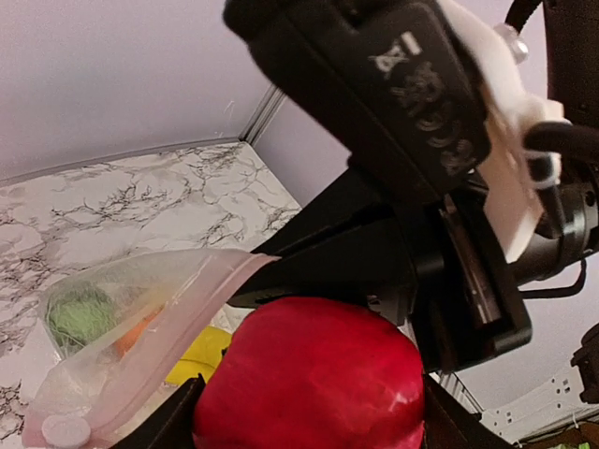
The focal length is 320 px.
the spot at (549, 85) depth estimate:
90mm
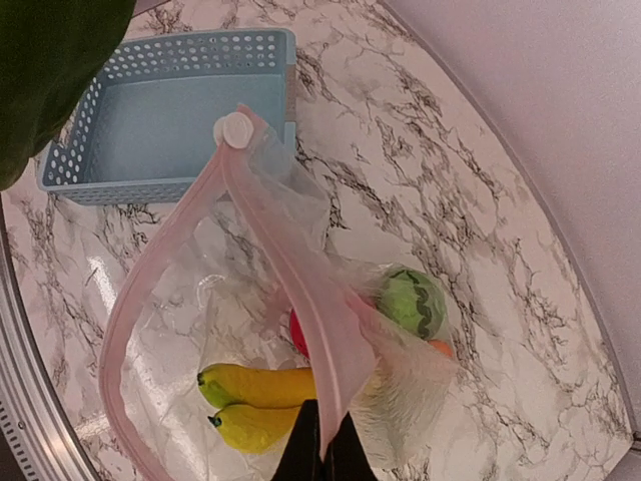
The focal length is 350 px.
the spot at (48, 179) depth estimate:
313mm
